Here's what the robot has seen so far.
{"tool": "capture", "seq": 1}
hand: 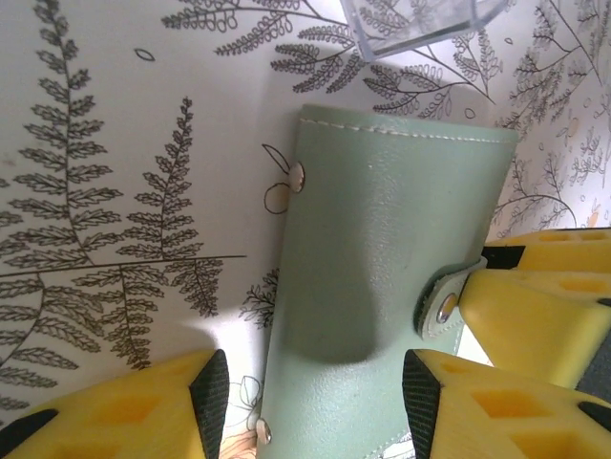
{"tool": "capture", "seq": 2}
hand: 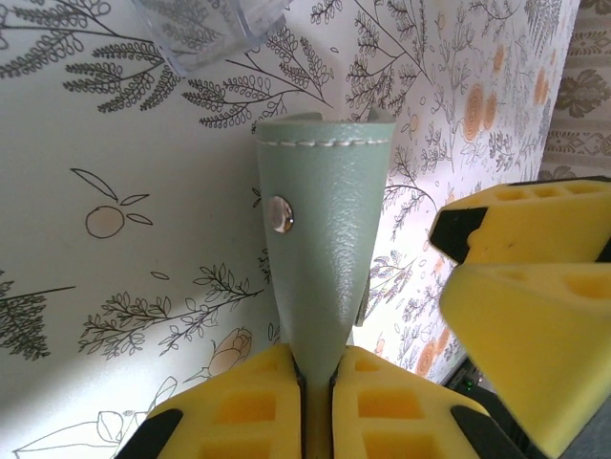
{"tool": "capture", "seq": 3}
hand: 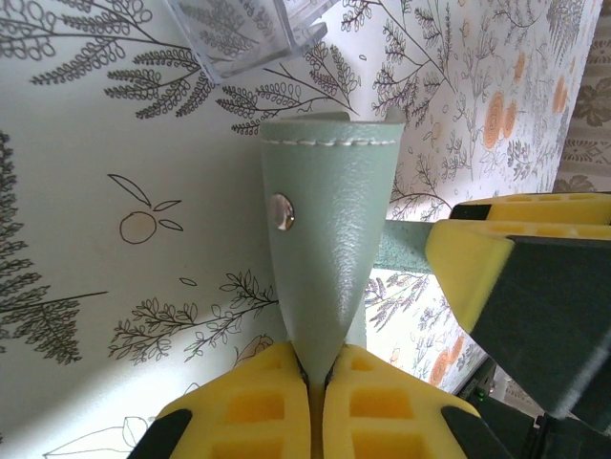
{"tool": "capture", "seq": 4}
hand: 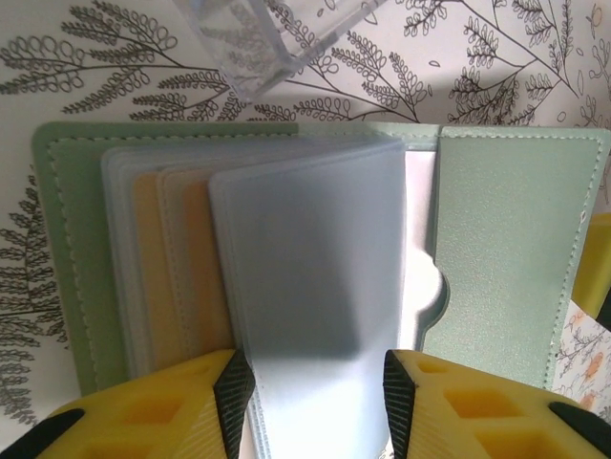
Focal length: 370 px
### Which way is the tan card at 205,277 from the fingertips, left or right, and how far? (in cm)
2.6 left

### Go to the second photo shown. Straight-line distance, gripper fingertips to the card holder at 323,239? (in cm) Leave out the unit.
4.3

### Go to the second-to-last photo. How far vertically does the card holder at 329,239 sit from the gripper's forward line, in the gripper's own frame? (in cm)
4.1 up

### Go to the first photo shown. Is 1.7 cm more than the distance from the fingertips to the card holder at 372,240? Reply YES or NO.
NO

